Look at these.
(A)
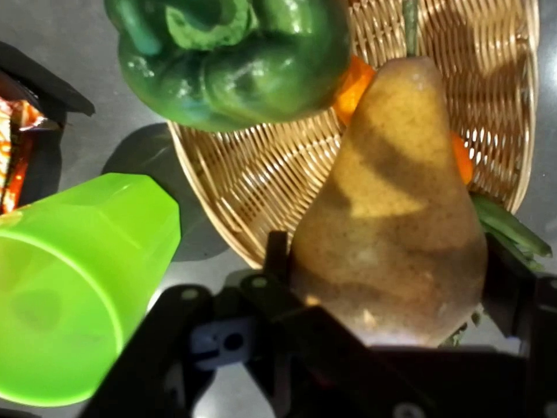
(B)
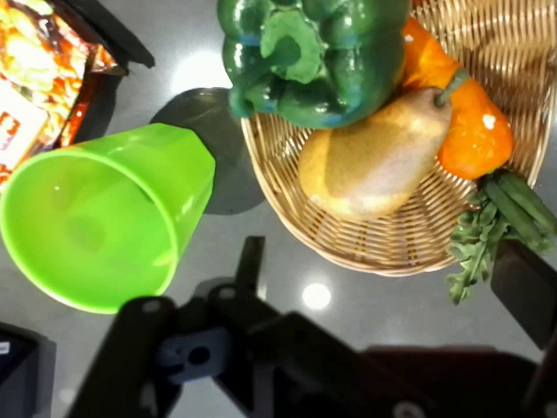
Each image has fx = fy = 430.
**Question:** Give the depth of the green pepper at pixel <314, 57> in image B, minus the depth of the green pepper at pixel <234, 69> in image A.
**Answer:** 0.039 m

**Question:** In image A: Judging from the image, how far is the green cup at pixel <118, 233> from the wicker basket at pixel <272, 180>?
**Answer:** 0.087 m

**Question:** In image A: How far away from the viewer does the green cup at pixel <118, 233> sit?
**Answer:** 0.204 m

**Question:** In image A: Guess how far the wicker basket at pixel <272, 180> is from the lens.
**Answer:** 0.246 m

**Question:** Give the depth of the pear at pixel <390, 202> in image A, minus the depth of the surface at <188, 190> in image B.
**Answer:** -0.104 m

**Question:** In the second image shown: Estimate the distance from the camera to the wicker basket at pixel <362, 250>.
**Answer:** 0.268 m

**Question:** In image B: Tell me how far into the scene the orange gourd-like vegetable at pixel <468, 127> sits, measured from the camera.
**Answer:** 0.218 m

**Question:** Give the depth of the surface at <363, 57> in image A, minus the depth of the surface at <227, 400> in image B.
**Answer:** -0.171 m

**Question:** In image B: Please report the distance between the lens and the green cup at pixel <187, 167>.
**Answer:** 0.250 m

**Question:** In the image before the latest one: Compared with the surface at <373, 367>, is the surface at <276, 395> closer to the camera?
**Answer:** No

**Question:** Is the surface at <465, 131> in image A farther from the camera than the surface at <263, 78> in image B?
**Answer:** Yes

